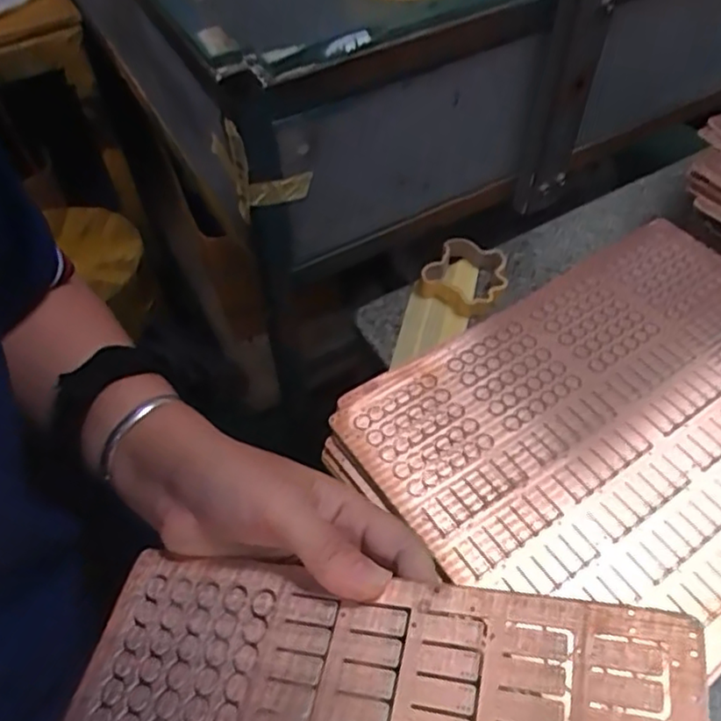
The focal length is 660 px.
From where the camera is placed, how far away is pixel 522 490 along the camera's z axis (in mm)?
409

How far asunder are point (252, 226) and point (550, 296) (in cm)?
22.8

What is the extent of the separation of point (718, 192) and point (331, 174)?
32.5cm

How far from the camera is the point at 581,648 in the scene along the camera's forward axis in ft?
0.751

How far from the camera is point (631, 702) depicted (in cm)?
21.5

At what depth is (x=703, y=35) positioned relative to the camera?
24.03 inches

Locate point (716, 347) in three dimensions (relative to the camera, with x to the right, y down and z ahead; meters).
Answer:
(0.252, -0.009, 0.467)

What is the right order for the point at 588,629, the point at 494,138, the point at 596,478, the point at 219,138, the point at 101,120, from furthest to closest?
1. the point at 101,120
2. the point at 494,138
3. the point at 219,138
4. the point at 596,478
5. the point at 588,629

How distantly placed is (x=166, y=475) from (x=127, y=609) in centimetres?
6.2

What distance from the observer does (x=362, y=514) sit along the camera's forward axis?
0.966 feet

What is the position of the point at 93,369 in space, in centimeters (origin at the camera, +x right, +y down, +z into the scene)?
(-13.8, 0.5, 34.0)

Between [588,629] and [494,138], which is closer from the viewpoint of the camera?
[588,629]

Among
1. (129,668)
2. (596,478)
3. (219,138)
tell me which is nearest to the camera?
(129,668)

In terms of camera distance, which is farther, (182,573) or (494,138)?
(494,138)

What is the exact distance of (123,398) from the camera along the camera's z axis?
13.36 inches

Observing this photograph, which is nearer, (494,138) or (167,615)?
(167,615)

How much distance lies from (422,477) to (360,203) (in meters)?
0.227

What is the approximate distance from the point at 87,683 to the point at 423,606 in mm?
151

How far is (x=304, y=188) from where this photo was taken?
1.559 ft

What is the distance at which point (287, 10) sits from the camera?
2.747ft

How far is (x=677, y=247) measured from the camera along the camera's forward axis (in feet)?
1.715

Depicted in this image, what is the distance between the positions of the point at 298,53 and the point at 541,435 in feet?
0.947

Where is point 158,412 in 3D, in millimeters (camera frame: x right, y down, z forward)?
(-104, 27, 338)
